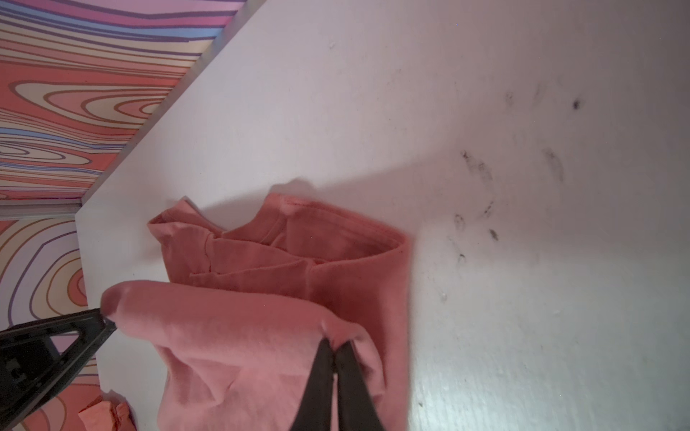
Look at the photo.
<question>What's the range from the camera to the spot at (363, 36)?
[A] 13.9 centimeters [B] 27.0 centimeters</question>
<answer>[A] 13.9 centimeters</answer>
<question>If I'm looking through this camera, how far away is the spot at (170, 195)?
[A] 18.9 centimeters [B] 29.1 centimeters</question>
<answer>[B] 29.1 centimeters</answer>
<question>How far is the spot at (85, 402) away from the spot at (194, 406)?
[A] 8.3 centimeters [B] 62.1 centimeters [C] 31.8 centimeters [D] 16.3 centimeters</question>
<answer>[B] 62.1 centimeters</answer>
